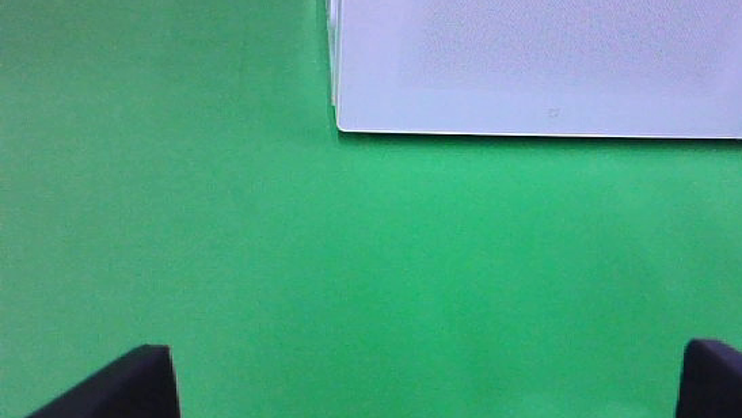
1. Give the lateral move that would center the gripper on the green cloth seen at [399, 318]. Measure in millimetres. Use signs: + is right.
-16
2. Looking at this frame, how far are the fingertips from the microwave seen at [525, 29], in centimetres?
36.1
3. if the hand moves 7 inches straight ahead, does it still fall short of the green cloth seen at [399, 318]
yes
